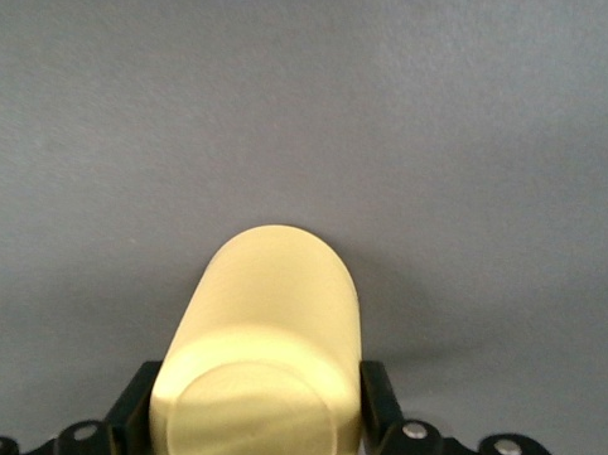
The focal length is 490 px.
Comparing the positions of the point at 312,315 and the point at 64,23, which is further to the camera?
the point at 64,23

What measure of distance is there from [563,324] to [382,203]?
9.4 centimetres

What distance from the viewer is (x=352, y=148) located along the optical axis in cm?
19.9

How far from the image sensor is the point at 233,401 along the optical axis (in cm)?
12.5

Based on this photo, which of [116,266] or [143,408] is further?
[116,266]

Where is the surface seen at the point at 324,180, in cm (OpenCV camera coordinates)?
(0.8, -1.9, 20.1)

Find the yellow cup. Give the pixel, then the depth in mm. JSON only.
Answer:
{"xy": [263, 386], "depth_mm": 124}

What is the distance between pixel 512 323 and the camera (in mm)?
212

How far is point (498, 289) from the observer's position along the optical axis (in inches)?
8.27

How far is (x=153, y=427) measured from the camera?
130mm

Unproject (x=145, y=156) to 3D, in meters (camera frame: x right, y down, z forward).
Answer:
(-0.065, -0.029, 0.198)

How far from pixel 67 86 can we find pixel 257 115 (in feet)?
0.258

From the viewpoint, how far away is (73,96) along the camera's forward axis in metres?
0.194

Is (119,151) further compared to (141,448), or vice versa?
(119,151)

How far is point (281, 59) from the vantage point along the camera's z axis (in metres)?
0.193

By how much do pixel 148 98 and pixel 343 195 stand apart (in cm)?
8.9

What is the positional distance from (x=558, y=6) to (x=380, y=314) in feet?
0.466

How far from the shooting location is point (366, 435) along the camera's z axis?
135mm
